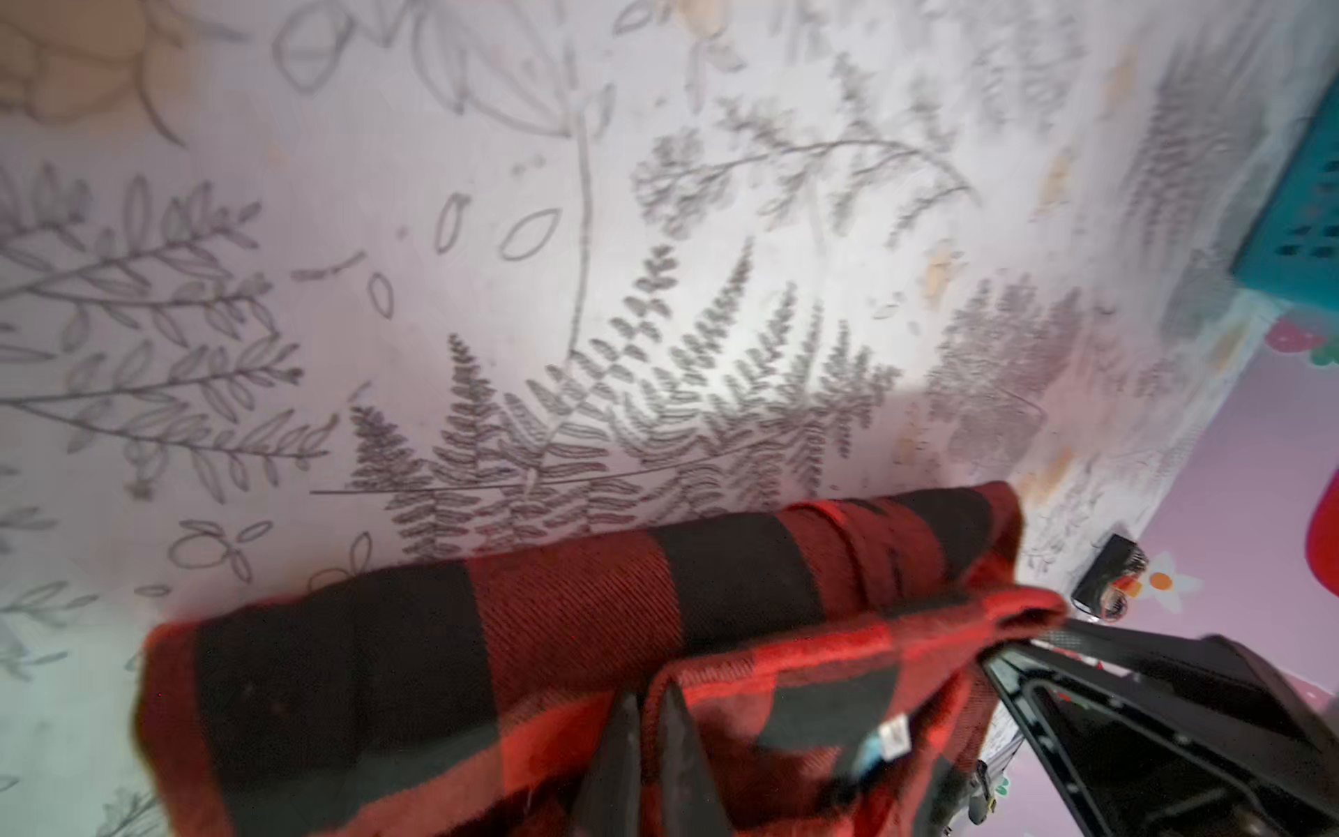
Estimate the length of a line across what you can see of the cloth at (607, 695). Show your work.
True span ≈ 19.4 cm
Opposite edges: (140, 746), (976, 656)
Apparent span = √((976 − 140)² + (746 − 656)²) = 841 px
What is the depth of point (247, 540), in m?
0.079
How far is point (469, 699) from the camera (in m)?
0.088
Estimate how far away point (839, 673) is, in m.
0.117
